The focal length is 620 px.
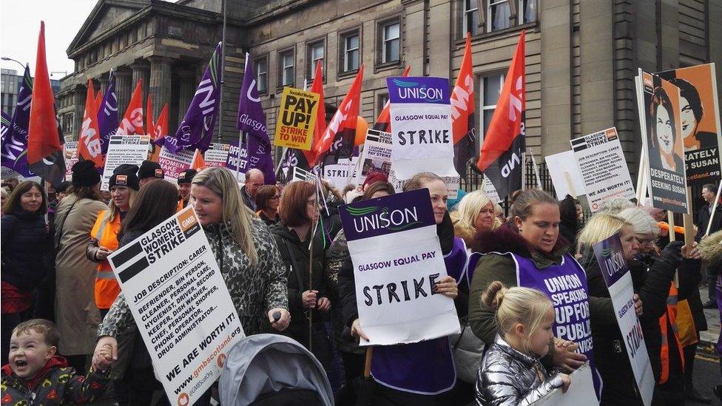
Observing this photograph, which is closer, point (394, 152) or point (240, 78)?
point (394, 152)

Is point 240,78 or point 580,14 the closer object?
point 580,14

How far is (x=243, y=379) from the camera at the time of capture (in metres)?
2.96

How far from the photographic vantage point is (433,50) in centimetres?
2230

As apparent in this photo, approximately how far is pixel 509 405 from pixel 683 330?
3.74m

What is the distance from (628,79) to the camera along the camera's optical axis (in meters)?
17.5

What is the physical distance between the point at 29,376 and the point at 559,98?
57.3ft

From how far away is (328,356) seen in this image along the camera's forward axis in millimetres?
4398

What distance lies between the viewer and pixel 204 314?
3.09m

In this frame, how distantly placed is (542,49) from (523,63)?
11.1 m

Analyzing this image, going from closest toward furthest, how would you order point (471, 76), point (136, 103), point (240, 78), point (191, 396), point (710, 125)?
point (191, 396) < point (710, 125) < point (471, 76) < point (136, 103) < point (240, 78)

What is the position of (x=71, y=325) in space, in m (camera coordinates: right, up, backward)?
(-2.80, -1.19, -6.01)

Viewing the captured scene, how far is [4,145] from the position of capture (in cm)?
1102

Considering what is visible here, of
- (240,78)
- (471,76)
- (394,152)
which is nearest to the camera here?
(394,152)

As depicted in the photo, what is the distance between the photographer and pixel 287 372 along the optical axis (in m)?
3.07

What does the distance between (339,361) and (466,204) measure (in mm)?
1710

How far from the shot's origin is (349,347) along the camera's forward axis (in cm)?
446

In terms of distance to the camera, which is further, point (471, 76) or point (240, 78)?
point (240, 78)

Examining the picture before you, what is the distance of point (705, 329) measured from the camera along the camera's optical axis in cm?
604

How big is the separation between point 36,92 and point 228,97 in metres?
29.4

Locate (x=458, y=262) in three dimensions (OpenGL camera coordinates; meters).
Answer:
(0.61, -0.37, -3.88)

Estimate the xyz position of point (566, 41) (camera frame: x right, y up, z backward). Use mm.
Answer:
(6059, 4782, -18359)

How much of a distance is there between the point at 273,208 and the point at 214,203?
2403mm
